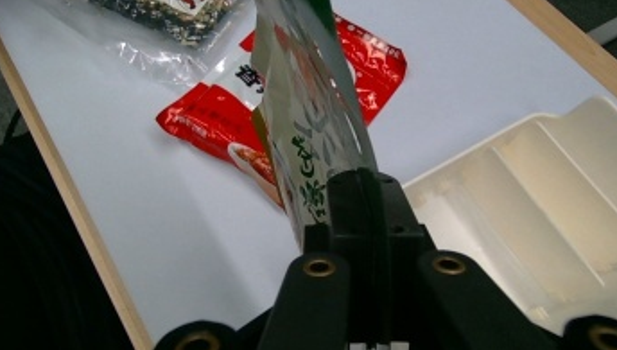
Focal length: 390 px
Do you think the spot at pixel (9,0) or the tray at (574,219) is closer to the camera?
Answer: The tray at (574,219)
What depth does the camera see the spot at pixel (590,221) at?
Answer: 29.5 cm
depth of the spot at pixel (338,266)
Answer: 7.0 cm
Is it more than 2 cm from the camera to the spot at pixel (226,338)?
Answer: Yes
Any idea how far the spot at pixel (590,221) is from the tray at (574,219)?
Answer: 1.3 cm
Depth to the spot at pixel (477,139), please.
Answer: 37.4 cm
